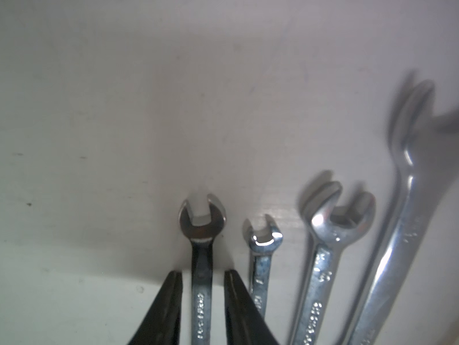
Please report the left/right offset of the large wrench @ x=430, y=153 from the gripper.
Probably 9 centimeters to the right.

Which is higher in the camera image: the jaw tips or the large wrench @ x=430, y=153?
The large wrench @ x=430, y=153 is higher in the camera image.

